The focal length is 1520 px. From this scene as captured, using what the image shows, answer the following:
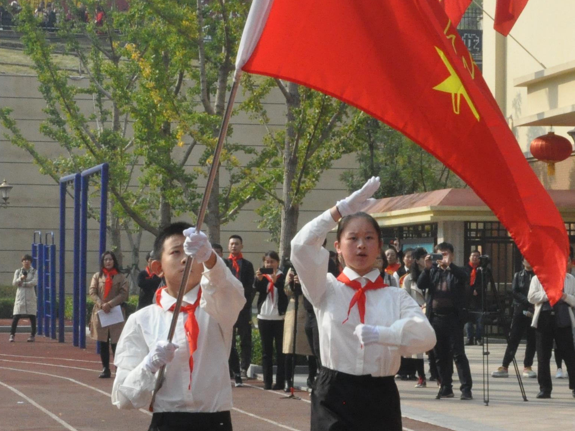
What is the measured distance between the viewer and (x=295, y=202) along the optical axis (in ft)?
73.7

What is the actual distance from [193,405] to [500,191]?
5.68 ft

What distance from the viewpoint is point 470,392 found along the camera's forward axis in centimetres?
1811

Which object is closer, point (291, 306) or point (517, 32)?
point (291, 306)

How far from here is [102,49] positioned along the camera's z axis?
127 feet

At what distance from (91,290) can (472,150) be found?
649 inches

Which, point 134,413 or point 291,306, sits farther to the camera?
point 291,306

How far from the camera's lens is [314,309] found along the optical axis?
6.92m

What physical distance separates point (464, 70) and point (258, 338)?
59.8ft

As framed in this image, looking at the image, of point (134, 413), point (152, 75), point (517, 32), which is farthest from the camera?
point (517, 32)

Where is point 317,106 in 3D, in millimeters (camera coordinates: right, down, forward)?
(434, -1572, 22159)

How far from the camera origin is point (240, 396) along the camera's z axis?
18486 mm

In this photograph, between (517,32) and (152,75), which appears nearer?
(152,75)

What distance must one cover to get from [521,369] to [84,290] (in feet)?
31.9

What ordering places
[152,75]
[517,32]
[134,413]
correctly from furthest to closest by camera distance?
[517,32], [152,75], [134,413]

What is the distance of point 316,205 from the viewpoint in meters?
46.4

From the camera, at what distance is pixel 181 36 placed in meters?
27.3

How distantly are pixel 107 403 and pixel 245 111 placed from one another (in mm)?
24863

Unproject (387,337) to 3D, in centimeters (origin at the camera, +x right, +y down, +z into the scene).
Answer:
(45, 55, 682)

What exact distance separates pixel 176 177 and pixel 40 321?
29.9ft

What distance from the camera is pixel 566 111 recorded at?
33.5 m

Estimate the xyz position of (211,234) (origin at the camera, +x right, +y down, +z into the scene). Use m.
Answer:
(-1.31, 0.33, 26.19)

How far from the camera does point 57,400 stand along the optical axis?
1765cm
